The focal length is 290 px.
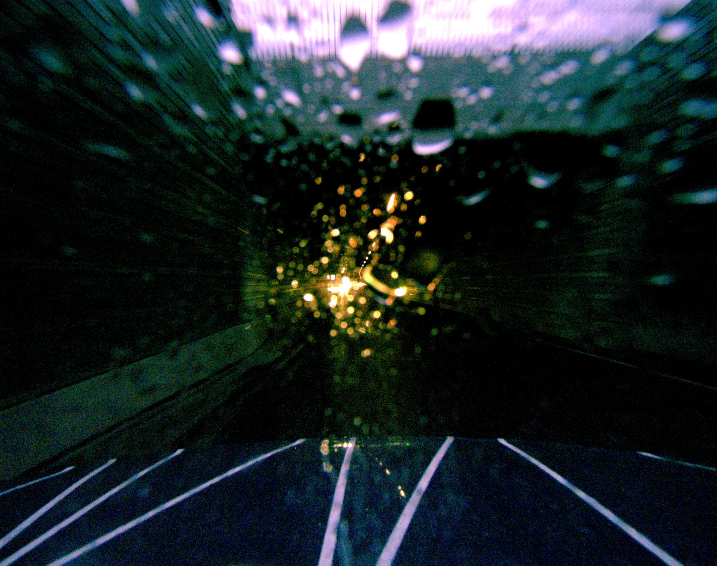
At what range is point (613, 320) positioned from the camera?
6.33 meters

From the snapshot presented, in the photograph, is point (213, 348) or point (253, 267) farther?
point (253, 267)

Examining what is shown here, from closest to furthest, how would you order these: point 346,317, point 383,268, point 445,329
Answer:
point 445,329, point 346,317, point 383,268

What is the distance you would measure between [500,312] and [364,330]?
5.35 meters

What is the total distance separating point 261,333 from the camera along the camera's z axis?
26.6ft

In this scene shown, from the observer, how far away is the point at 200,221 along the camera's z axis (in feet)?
15.0

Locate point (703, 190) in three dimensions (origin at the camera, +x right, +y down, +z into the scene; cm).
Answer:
(586, -157, 506)

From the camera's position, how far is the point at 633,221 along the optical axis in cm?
592

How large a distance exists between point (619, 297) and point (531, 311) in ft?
10.3

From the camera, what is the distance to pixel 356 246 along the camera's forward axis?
24.3m

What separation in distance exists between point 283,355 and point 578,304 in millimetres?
7555

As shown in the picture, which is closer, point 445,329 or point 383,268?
point 445,329

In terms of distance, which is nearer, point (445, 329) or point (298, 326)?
point (445, 329)

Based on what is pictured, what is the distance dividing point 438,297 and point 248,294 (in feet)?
53.5

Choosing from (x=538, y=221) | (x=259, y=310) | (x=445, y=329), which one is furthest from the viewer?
(x=445, y=329)

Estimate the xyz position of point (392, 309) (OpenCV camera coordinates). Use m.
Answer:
(2.34, 1.86, 20.22)

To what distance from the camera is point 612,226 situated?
642 centimetres

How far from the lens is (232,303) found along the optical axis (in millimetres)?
5684

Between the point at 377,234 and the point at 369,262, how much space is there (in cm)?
2234

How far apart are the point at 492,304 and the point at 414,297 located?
53.5 feet

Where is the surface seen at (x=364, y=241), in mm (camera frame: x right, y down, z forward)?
(413, -3107, 21563)

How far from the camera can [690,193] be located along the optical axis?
17.3 ft

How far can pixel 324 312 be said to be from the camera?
18949 millimetres
